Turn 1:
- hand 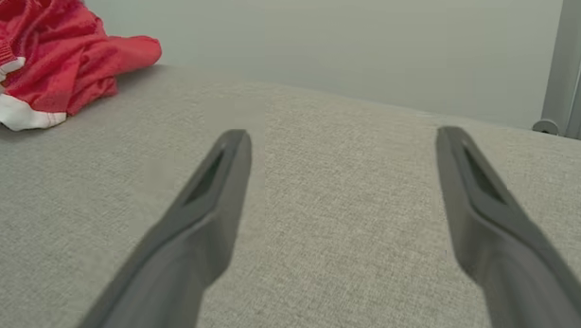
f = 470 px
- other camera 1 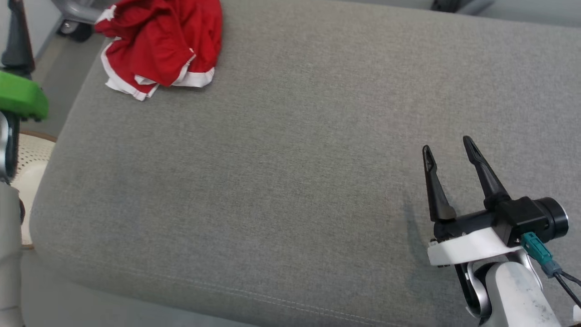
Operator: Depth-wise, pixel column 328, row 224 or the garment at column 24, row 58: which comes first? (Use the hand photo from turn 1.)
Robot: pixel column 328, row 224
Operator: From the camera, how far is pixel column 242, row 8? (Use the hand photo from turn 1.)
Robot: 74.5 centimeters
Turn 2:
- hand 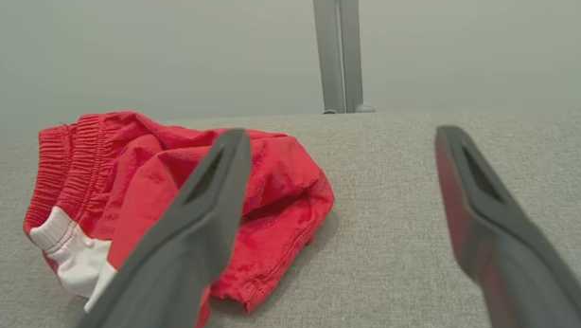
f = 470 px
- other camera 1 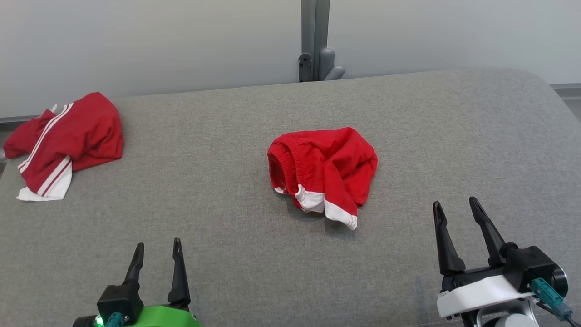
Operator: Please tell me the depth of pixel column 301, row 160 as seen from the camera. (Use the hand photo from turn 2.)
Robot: 29.9 centimeters
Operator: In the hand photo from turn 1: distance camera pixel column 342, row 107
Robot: 39.6 centimeters
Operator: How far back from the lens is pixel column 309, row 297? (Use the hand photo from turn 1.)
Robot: 22.9 centimeters
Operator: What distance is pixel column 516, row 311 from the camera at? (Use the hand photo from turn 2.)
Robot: 6.9 centimeters
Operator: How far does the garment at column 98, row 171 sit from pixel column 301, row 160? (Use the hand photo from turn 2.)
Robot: 12.3 centimeters
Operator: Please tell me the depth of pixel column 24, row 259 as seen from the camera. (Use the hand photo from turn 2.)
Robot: 34.2 centimeters
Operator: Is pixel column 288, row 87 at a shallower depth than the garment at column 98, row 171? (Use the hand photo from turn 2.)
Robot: no
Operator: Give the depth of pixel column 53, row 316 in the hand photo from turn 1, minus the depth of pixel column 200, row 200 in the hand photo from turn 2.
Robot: 14.3 centimeters
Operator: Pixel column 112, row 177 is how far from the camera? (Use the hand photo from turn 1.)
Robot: 32.6 centimeters
